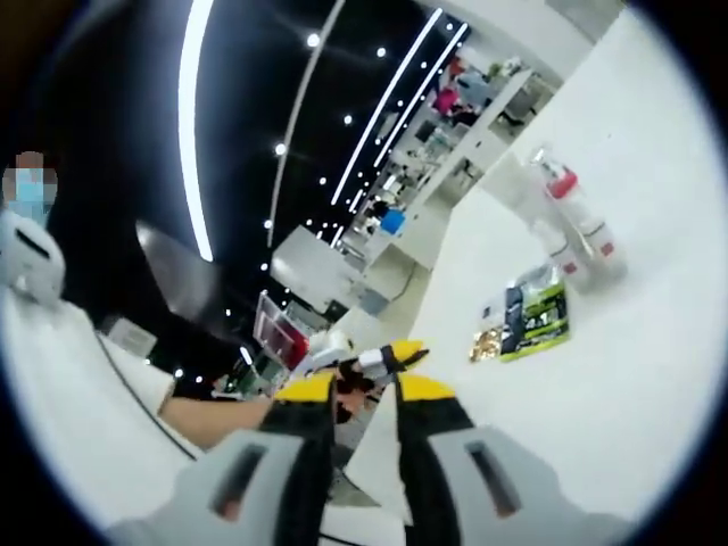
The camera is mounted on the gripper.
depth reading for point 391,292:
3.94 metres.
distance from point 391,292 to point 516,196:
3.76 metres.
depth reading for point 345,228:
5.28 metres.
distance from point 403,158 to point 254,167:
3.66 metres.
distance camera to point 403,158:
5.22 metres.
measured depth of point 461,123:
3.34 metres.
